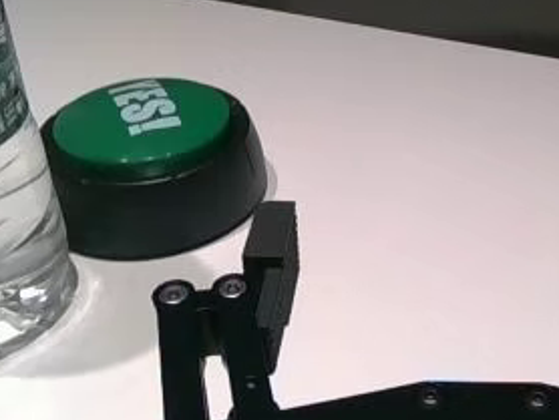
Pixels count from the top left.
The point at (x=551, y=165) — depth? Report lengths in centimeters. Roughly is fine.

31 cm

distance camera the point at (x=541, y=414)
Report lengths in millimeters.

107 mm

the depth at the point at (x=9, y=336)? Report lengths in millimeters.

241 mm

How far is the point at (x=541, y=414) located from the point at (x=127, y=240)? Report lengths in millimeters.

191 mm

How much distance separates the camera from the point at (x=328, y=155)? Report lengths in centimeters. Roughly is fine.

33 cm

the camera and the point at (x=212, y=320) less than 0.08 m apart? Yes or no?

No

